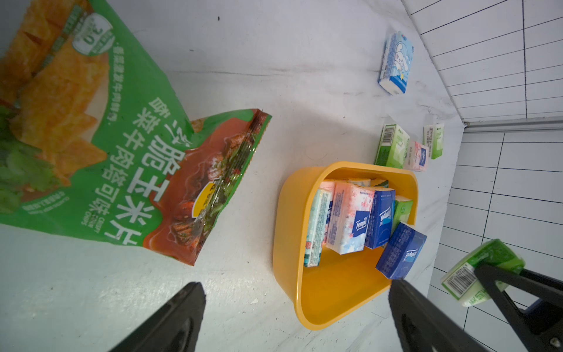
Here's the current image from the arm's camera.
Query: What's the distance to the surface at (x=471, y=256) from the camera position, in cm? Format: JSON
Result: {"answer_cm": 21.1}
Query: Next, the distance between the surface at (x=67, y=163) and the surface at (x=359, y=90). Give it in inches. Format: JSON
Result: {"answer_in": 12.4}
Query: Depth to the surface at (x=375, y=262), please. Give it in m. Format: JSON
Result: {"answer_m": 0.313}
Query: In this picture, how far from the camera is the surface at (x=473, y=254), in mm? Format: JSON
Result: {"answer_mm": 211}
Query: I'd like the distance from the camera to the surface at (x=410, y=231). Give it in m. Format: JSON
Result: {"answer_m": 0.267}
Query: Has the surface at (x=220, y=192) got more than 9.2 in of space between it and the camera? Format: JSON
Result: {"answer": false}
